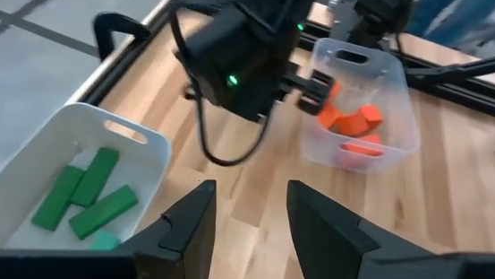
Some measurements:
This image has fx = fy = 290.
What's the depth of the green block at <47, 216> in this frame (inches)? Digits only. 12.6
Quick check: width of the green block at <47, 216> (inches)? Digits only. 1.0
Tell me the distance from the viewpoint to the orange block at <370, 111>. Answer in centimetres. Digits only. 46.0
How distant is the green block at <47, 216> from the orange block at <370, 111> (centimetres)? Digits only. 46.8
